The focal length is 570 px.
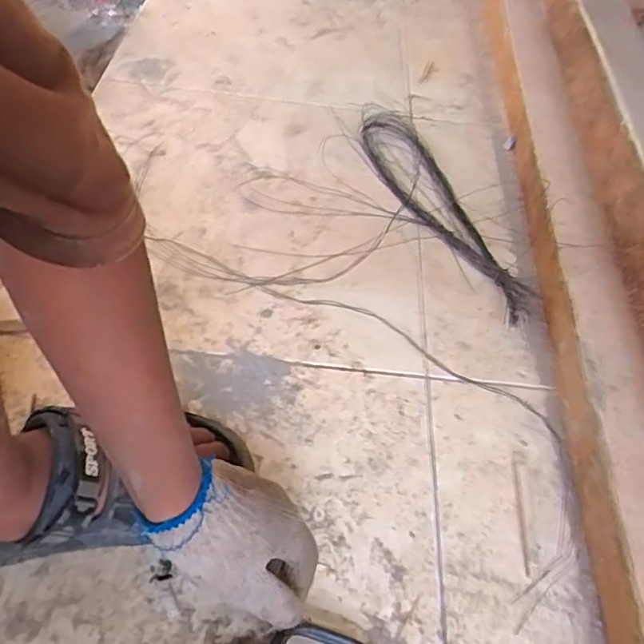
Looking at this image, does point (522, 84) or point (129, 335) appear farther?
point (522, 84)

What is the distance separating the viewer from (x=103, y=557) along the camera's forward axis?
1.522 feet

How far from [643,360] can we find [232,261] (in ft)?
1.49

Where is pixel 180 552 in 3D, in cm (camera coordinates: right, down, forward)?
(-8.7, 14.2, 34.8)

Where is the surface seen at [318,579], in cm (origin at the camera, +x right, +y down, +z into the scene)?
(-0.3, 21.4, 47.0)

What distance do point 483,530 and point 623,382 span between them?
19.4 cm

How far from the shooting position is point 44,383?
56.0 centimetres

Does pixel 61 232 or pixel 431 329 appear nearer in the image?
pixel 61 232

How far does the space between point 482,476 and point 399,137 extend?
52.5cm

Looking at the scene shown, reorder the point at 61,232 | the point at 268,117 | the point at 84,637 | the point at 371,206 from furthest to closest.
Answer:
the point at 268,117 > the point at 371,206 > the point at 84,637 > the point at 61,232

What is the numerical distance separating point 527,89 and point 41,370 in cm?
78.4

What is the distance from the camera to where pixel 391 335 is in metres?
0.63

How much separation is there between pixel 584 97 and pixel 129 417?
731mm

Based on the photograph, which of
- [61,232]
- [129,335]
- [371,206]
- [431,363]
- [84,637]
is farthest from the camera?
[371,206]

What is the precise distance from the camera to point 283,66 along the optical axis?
0.97 metres

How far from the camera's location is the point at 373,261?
2.280ft

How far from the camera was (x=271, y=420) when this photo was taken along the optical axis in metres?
0.56

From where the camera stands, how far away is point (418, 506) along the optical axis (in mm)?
516

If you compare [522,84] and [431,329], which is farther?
[522,84]

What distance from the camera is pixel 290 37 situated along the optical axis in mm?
1028

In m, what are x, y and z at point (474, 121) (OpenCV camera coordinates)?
(0.245, -0.323, 0.911)

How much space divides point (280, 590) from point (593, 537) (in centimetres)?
27.9

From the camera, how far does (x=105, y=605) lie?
1.455 feet
